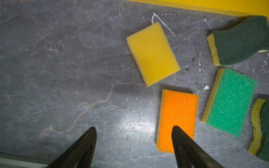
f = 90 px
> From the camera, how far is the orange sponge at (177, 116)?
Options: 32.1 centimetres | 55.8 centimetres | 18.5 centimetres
18.5 centimetres
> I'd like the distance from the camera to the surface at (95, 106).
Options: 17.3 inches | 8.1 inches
8.1 inches
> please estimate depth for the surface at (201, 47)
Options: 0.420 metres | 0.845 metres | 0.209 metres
0.209 metres
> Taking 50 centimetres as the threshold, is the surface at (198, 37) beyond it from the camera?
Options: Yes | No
No
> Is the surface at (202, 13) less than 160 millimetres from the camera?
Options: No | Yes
No
